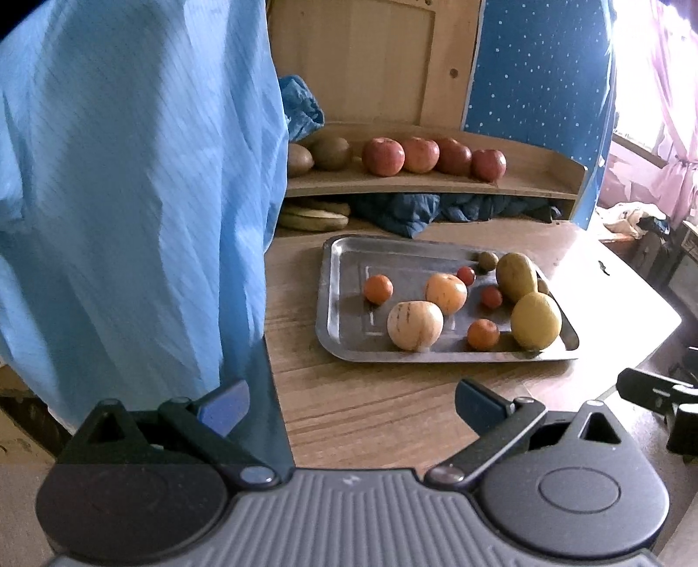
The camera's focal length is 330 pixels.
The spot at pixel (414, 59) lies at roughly 42.9 centimeters from the camera.
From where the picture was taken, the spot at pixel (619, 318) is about 36.5 centimeters away.
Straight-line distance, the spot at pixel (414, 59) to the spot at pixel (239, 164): 38.8 centimeters.
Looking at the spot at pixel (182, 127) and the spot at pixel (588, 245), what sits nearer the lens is the spot at pixel (182, 127).
